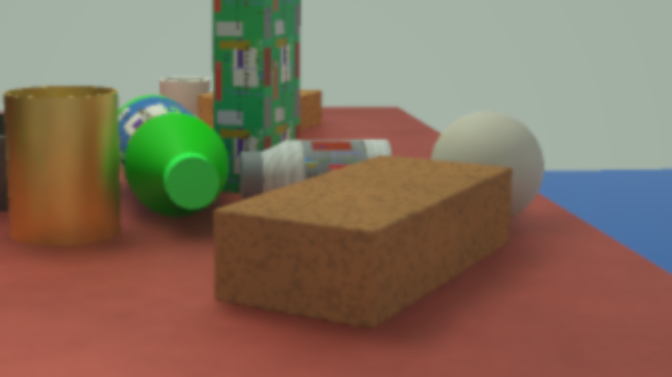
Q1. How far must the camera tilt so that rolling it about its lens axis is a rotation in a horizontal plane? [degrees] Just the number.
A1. 79

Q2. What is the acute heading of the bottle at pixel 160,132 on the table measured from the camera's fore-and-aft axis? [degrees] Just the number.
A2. 17

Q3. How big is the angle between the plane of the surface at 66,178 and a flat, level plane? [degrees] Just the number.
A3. 90

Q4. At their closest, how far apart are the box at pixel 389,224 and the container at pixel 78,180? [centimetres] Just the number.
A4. 11.7

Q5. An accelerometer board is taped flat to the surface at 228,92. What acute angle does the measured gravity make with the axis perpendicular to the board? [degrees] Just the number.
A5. 90

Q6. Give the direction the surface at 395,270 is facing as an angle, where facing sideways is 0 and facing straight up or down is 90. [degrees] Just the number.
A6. 0

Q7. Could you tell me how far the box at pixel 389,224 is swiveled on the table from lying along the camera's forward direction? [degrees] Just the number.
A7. 28

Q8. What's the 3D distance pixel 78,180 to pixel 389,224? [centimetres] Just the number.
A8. 20.5

